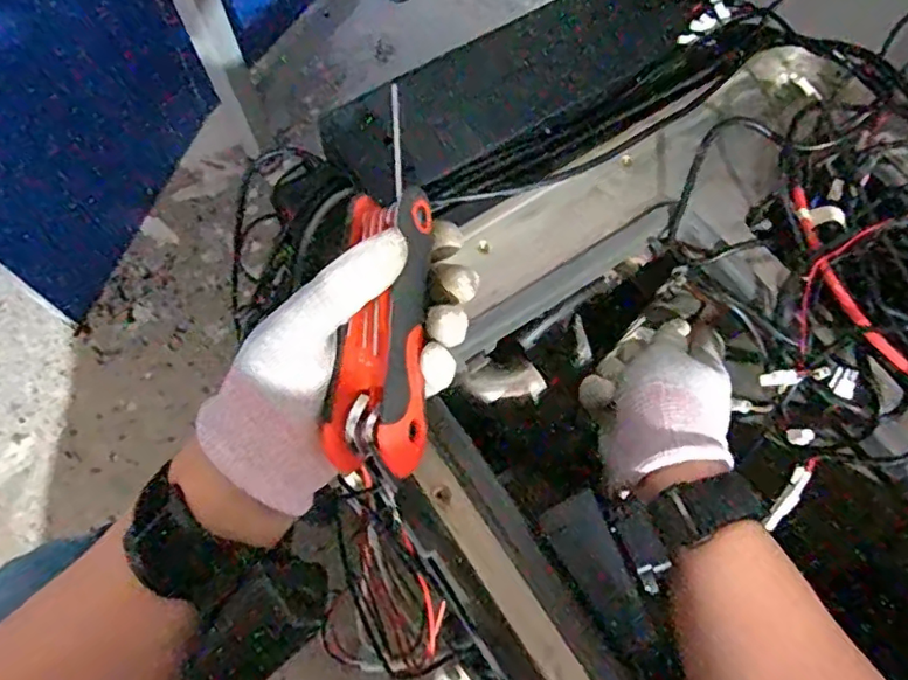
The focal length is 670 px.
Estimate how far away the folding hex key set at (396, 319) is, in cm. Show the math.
Opposite edges: (396, 85), (381, 470)
Real size ≈ 17.1 cm
Size in pixels = sqrt((396 - 381)^2 + (470 - 85)^2) = 385 px
Distance = focal length * real size / size in pixels = 670 * 17.1 / 385 = 29.8 cm
